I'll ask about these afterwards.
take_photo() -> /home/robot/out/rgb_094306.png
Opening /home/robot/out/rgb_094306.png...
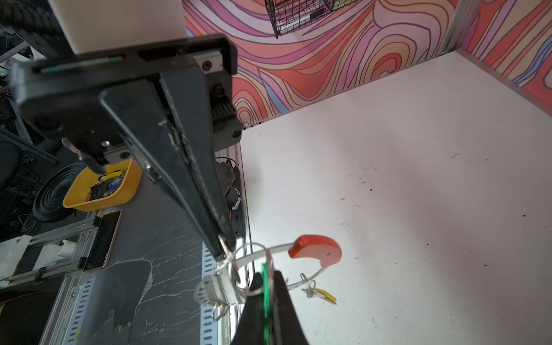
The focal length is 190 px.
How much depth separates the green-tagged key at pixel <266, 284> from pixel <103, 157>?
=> 4.7 centimeters more distance.
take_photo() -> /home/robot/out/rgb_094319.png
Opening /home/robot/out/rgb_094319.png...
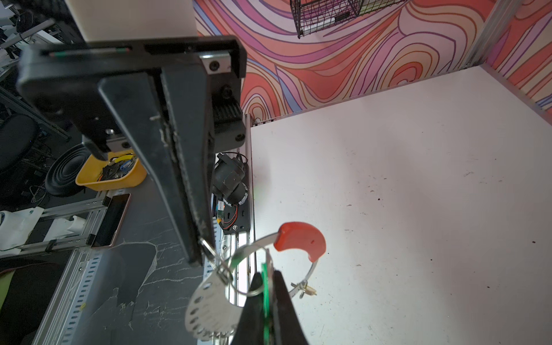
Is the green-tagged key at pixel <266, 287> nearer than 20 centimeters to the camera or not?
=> yes
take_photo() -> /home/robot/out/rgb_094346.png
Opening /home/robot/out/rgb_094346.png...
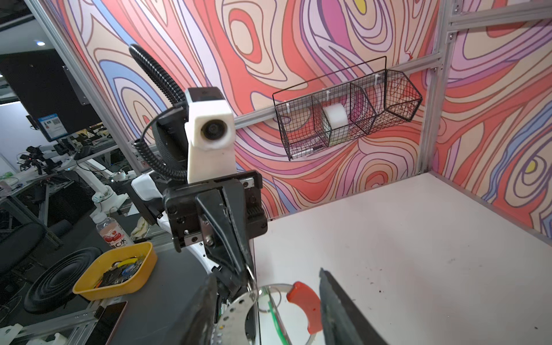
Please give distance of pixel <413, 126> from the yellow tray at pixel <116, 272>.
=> Approximately 120.4 centimeters.
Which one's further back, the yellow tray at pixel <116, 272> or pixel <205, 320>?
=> Looks like the yellow tray at pixel <116, 272>.
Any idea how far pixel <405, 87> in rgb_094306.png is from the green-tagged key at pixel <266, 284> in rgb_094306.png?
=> Roughly 70.4 centimeters in a straight line.
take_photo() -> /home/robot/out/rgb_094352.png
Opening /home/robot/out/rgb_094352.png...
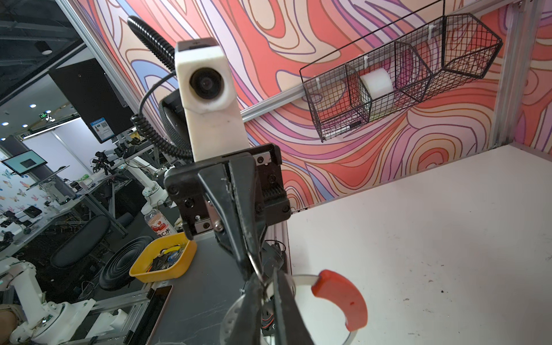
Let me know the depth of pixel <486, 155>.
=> Approximately 58.6 centimeters.
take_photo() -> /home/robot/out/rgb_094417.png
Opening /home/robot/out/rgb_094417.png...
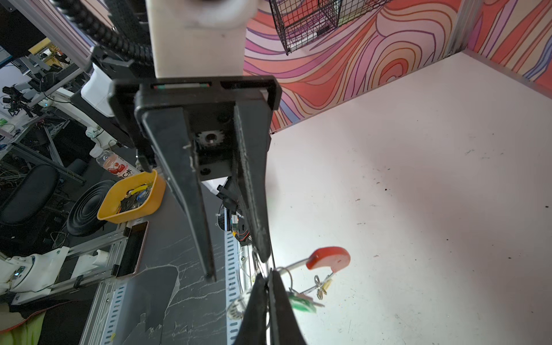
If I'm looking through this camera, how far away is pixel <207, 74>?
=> 11.7 centimeters from the camera.
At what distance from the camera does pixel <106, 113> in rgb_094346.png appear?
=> Looks like 57.8 centimeters.
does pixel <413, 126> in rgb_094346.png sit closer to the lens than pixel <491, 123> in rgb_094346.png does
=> no
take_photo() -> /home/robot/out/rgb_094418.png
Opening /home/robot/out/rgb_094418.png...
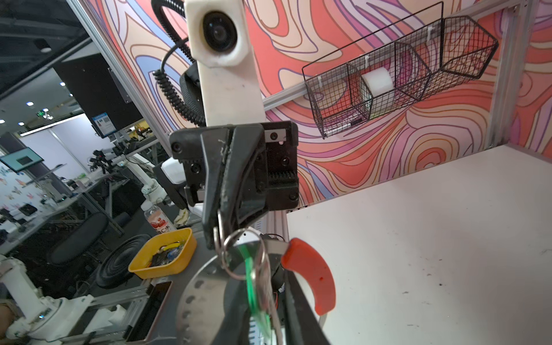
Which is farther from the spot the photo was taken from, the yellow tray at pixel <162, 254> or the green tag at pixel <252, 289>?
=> The yellow tray.
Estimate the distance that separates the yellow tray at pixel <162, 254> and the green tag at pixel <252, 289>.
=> Best guess: 85.7 centimeters.
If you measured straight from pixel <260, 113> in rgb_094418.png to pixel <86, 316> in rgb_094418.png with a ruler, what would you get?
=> I'd say 98.4 centimeters.
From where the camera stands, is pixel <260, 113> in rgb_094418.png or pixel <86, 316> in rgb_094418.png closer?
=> Looks like pixel <260, 113> in rgb_094418.png.
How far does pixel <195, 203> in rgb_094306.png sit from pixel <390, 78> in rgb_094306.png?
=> Approximately 73.8 centimeters.
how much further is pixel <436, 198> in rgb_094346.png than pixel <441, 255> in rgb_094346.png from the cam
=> Pixel <436, 198> in rgb_094346.png sits 14.8 centimeters further back.
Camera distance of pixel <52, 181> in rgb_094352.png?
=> I'd estimate 231.9 centimeters.
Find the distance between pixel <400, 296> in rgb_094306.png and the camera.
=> Pixel <400, 296> in rgb_094306.png sits about 34.3 centimeters away.
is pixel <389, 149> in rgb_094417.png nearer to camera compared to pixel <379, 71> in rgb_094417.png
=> yes
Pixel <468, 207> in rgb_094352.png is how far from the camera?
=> About 49.0 centimeters.
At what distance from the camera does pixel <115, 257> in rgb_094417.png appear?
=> About 64.5 centimeters from the camera.
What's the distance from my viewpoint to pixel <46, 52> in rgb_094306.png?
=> Maybe 9.6 centimeters.
